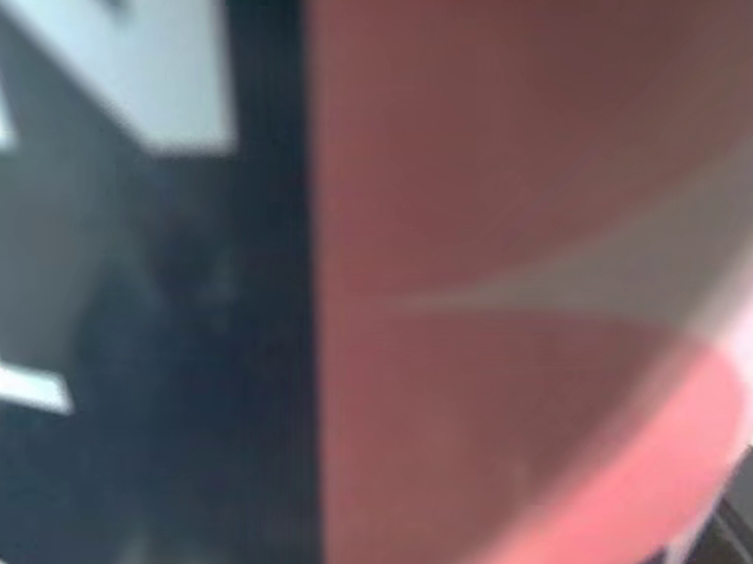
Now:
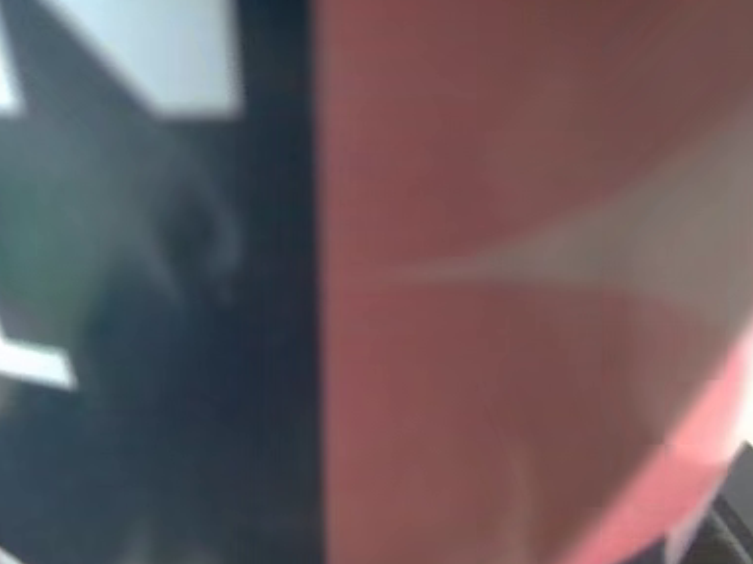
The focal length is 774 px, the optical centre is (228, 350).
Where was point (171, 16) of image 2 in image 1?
moved
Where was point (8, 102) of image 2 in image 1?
moved
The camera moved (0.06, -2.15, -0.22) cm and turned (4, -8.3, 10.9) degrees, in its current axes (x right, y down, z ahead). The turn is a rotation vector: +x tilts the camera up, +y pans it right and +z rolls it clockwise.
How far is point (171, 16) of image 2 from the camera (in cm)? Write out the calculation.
In image 1: it moved, so can't triangulate
Estimated depth ≈ 3.1 cm
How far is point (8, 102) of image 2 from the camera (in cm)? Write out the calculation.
In image 1: it moved, so can't triangulate
Estimated depth ≈ 3.5 cm
